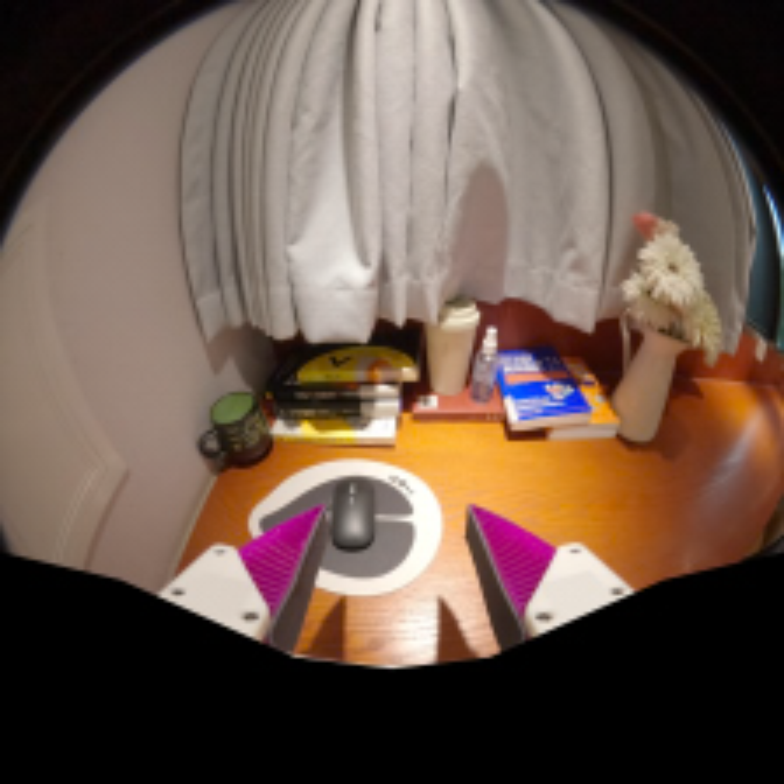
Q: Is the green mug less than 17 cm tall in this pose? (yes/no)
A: Yes
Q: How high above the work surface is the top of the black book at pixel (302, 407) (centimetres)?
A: Approximately 5.4 cm
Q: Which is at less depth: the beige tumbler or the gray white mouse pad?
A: The gray white mouse pad
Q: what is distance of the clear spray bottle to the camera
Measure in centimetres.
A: Approximately 47.6 cm
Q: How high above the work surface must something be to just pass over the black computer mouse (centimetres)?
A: Approximately 2.7 cm
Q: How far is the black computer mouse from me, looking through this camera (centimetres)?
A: Approximately 38.2 cm
